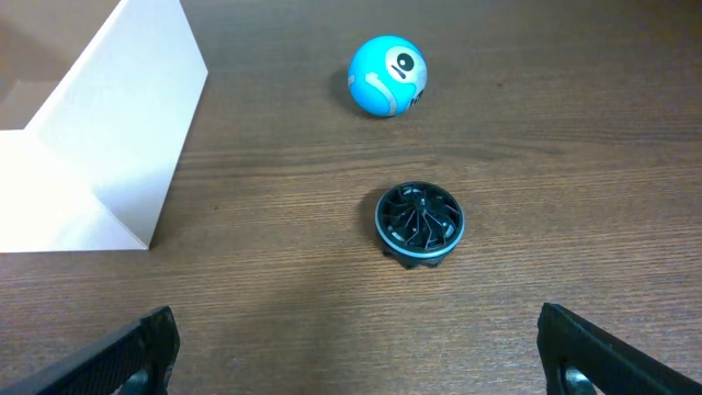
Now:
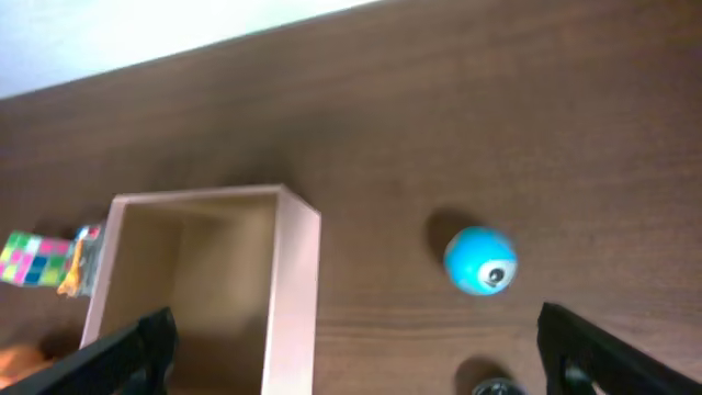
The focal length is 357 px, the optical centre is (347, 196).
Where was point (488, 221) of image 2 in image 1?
hidden
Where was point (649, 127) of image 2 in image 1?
[535, 20]
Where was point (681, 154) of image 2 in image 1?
[563, 35]
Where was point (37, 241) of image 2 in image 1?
out of view
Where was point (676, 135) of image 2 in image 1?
[556, 24]
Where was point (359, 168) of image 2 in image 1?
[261, 41]
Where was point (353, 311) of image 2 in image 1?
[233, 153]
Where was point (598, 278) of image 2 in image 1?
[509, 113]
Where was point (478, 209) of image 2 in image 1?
hidden
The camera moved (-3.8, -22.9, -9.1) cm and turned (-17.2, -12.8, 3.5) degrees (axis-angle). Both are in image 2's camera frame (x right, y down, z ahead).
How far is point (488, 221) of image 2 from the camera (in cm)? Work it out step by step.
In image 1: hidden, so can't triangulate
Depth by eye ~ 35.4 cm
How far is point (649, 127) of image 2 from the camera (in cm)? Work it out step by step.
In image 1: (535, 20)
Lens distortion: small
With the camera's turn undone = (535, 20) rotated by (17.2, 12.8, -3.5) degrees = (707, -222)
Parallax in y = -222 - 127 = -349 px
Pixels from centre = -222 - 196 = -418 px
Depth = (focal length * move down - pixels from centre * move ahead) / parallax = (357 * (-22.9) - (-418) * (-9.1)) / (-349) = (-8175.3 - 3803.8) / (-349) = -11979.1 / (-349) = 34.3 cm
